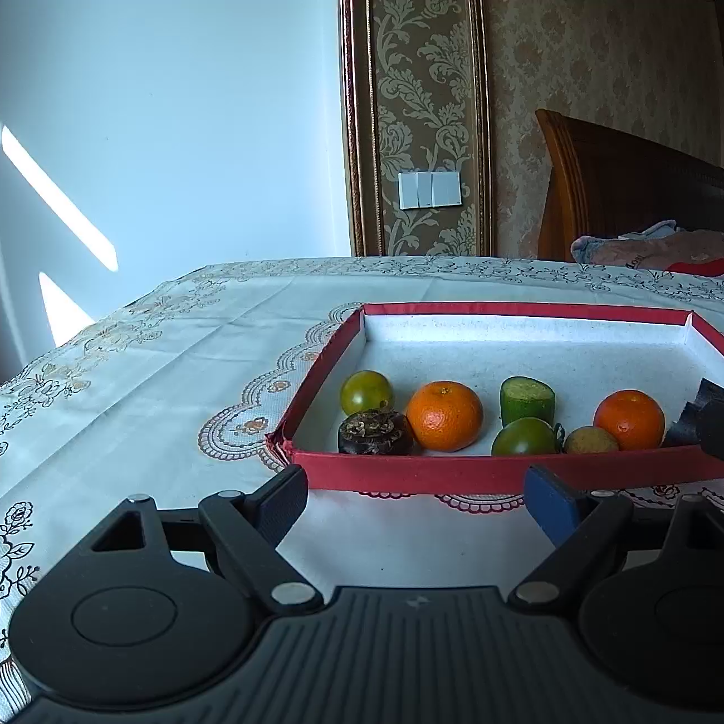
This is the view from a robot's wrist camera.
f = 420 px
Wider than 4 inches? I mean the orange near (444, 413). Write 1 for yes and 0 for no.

0

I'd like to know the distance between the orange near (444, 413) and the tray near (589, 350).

7.1 inches

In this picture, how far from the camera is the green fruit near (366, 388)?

9.9 inches

